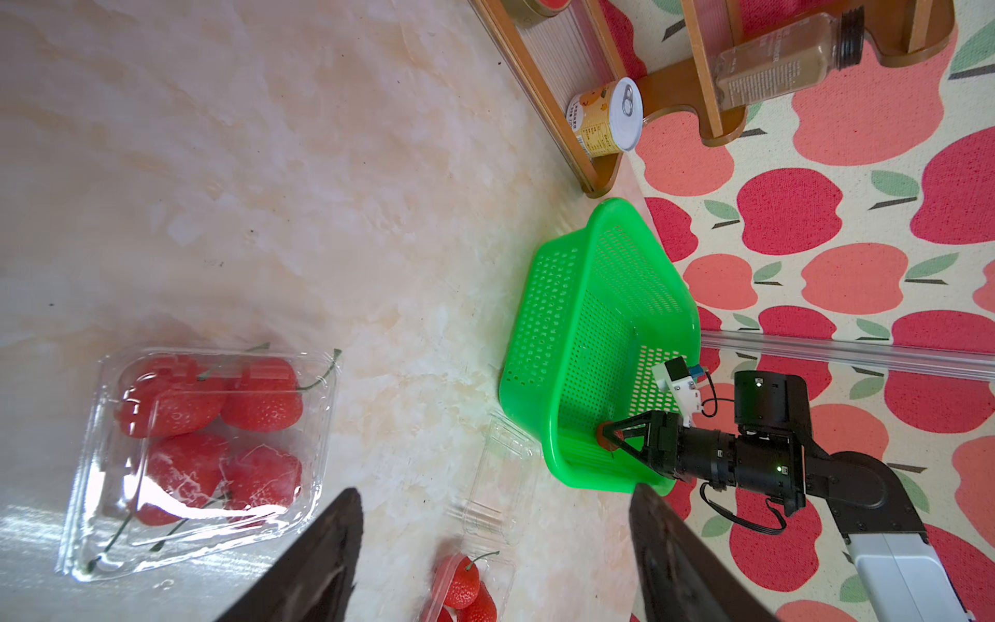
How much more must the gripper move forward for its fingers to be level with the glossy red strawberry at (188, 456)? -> 0.060 meters.
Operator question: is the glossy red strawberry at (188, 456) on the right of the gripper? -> No.
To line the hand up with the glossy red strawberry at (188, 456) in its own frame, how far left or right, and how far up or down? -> 0.150 meters to the left and 0.052 meters down.
